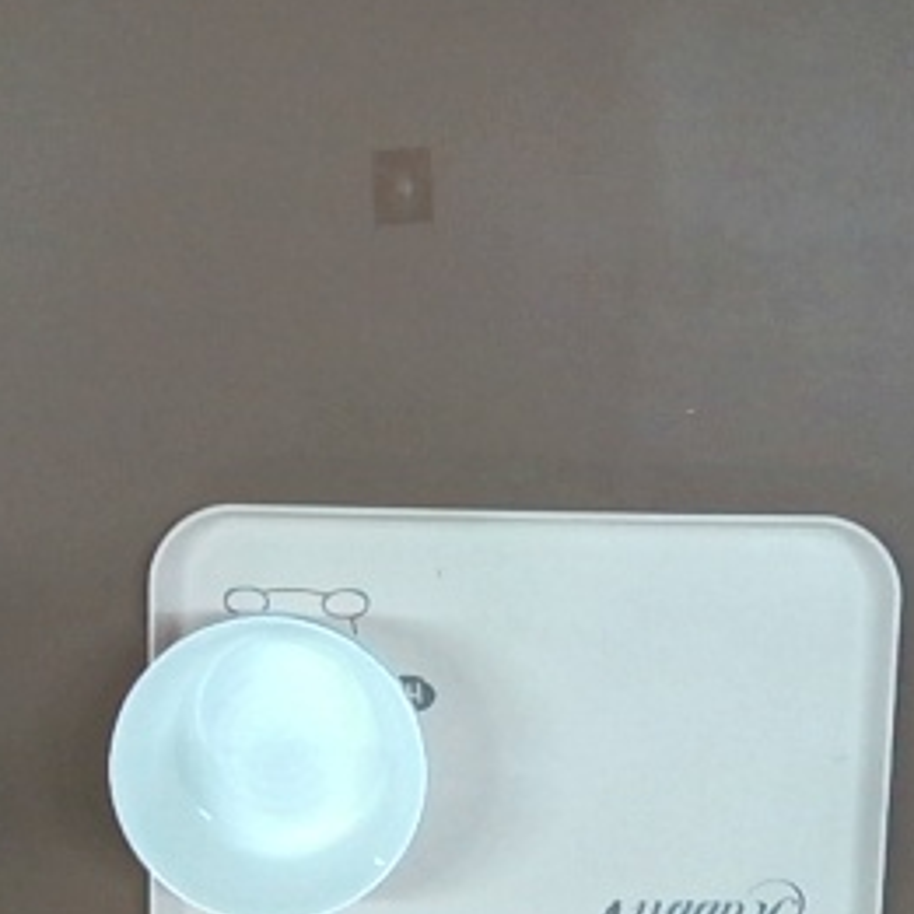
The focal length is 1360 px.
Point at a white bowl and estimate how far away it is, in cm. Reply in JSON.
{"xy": [271, 768], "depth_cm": 55.1}
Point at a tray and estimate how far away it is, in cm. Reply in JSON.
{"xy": [649, 691], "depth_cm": 56.2}
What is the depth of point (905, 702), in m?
0.564
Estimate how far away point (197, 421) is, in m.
0.553
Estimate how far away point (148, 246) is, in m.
0.546
